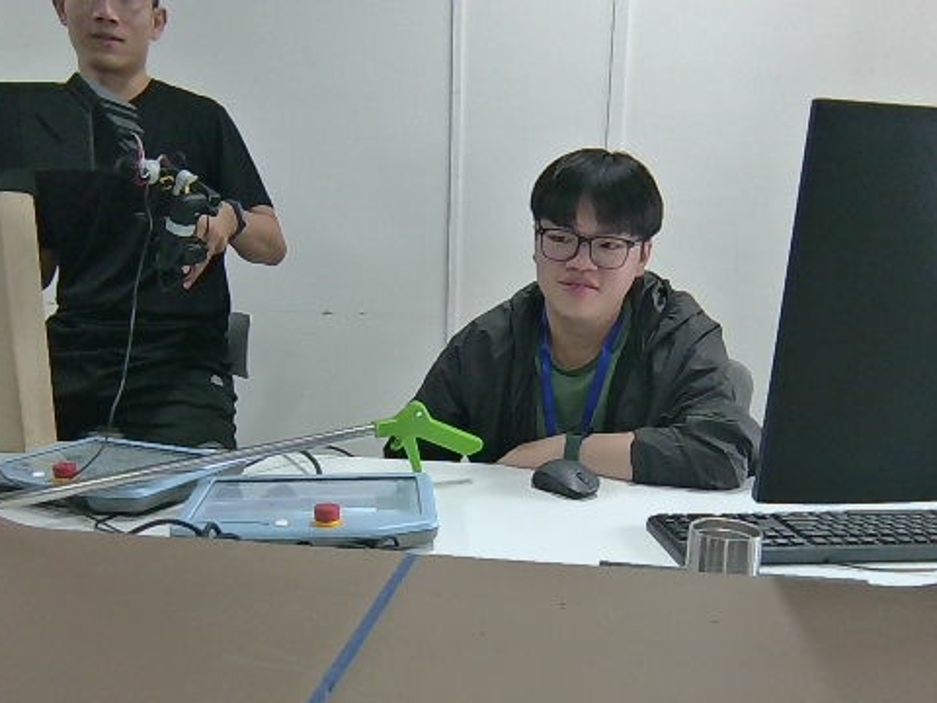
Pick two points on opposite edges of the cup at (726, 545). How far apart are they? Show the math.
True span ≈ 5.5 cm
Edge pixels: (688, 542), (760, 548)
Span in pixels = sqrt((760 - 688)^2 + (548 - 542)^2) = 72 px
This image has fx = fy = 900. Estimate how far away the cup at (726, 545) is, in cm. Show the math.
Distance from the camera = focal length * true span / span in pixels = 900 * 5.5 / 72 = 68.8 cm
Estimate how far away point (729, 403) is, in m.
1.30
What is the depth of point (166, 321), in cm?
176.9
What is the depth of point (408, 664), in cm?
53.1
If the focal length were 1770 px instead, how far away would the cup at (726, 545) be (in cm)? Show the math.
Distance from the camera = focal length * true span / span in pixels = 1770 * 5.5 / 72 = 135.2 cm
